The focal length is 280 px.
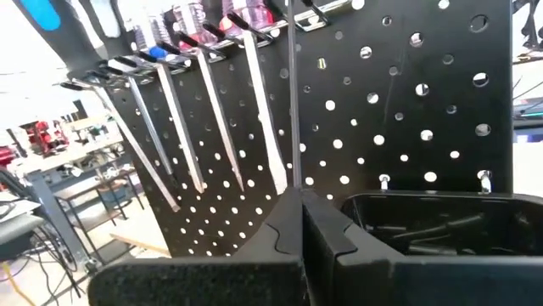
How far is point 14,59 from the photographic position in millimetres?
2518

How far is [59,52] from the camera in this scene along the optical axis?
0.205 metres

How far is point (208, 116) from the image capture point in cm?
22.6

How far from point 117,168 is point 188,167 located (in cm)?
265.1

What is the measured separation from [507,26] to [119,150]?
2.895m

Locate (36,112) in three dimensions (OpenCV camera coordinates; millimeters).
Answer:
(-1810, -314, 2064)

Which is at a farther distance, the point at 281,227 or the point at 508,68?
the point at 508,68

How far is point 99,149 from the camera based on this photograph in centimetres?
235.3

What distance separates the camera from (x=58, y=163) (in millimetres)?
2072

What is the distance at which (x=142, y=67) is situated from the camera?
0.716 ft

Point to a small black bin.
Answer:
[441,223]

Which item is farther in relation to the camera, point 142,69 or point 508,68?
point 142,69

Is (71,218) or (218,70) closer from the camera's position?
(218,70)

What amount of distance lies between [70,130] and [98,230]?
955 mm

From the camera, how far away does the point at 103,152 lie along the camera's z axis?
244.6 cm

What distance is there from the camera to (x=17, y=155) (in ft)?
6.520

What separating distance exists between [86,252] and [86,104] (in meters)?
1.276

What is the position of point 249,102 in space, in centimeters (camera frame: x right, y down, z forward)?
(-1.9, -3.8, 20.3)
